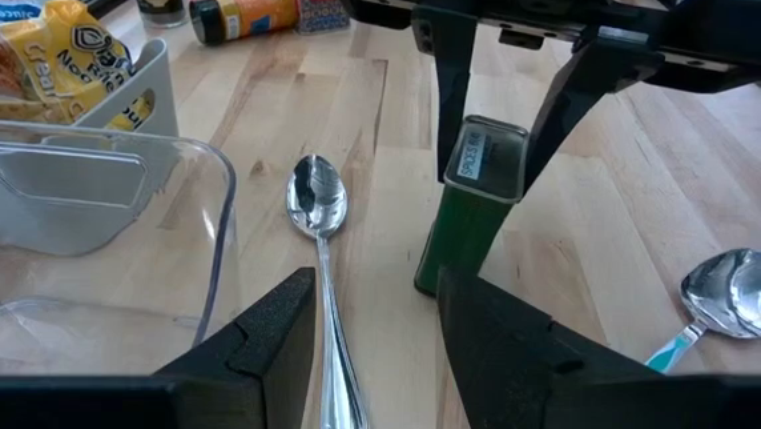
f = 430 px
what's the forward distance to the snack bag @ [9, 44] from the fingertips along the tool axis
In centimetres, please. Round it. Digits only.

13

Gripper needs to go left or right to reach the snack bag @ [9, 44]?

left

